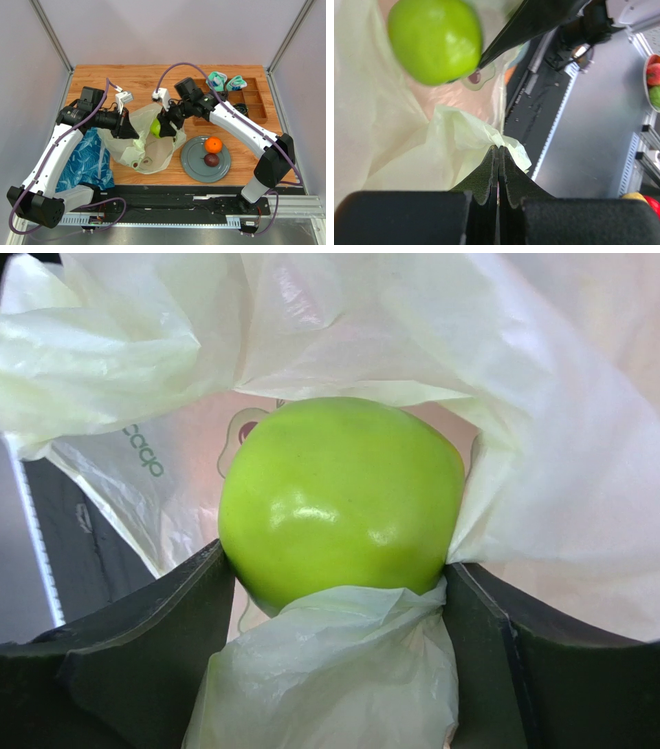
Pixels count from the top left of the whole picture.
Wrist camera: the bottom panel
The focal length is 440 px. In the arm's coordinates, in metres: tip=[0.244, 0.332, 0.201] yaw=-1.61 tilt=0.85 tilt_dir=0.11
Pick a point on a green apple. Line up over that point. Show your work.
Green apple: pixel (341, 500)
Going straight down, the gripper lands at: (327, 550)
Error right in the image: about 0.010 m
Error up in the image: about 0.019 m
Image right, in the arm's axes = (cos(yaw), sin(yaw)) = (cos(-1.61), sin(-1.61)) = (-0.039, -0.999)
Image up, in the arm's axes = (-sin(yaw), cos(yaw)) = (0.999, -0.039)
Move = error right * image right + error up * image up = 0.010 * (-0.039, -0.999) + 0.019 * (0.999, -0.039) = (0.019, -0.011) m
Target = tip + move = (0.244, 0.332) + (0.019, -0.011) = (0.263, 0.321) m
Distance to move = sqrt(0.019^2 + (-0.011)^2) = 0.022 m
Lined up already (within 0.02 m)? 0.022 >= 0.02, so no
